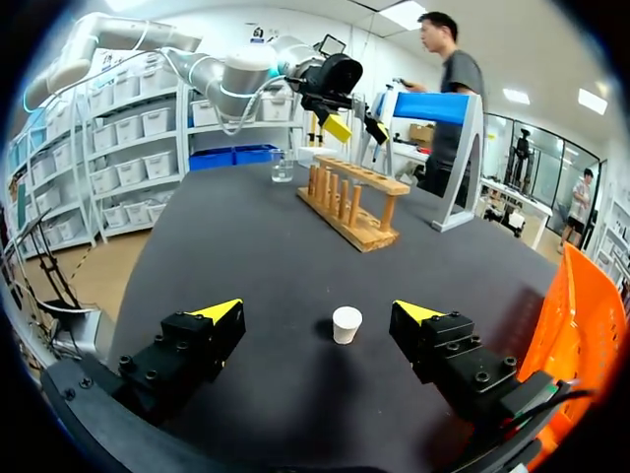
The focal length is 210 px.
Q1. Farther one, pixel (x=383, y=227) or pixel (x=269, y=194)?
A1. Pixel (x=269, y=194).

Q2. how far away is pixel (x=201, y=208) from pixel (x=259, y=123)
Answer in metres. Round it.
A2. 1.59m.

Q3. Camera-wise, pixel (x=259, y=123) or pixel (x=201, y=208), which is closer?
A3. Pixel (x=201, y=208).

